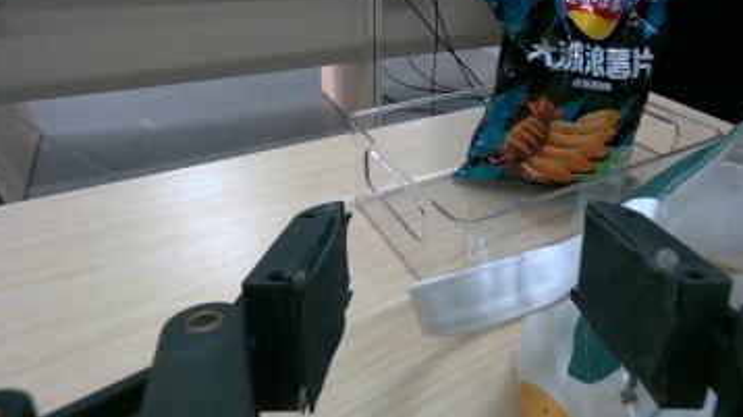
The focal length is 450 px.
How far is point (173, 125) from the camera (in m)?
1.834
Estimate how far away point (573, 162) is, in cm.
36.9
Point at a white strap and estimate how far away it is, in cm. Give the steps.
Pixel: (488, 289)
Edge pixels: (494, 263), (510, 321)
Size in pixels = √((510 − 494)² + (321 − 263)²) = 60 px
Physical size ≈ 2.4 cm
Distance = focal length × physical size / size in pixels = 450 × 2.4 / 60 = 18.0 cm
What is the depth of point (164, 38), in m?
1.291
